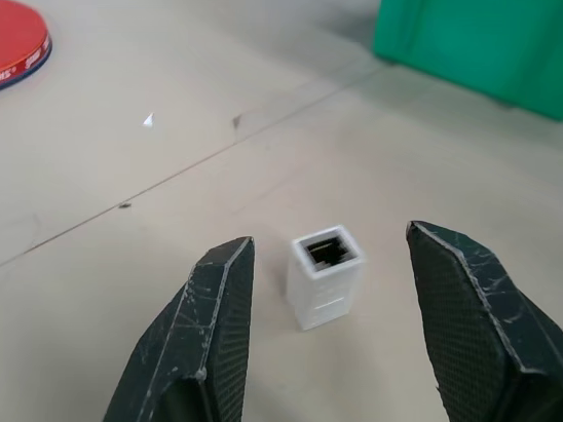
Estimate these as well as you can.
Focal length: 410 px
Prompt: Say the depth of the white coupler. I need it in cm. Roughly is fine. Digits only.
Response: 13

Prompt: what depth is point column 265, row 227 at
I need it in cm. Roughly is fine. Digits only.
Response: 19

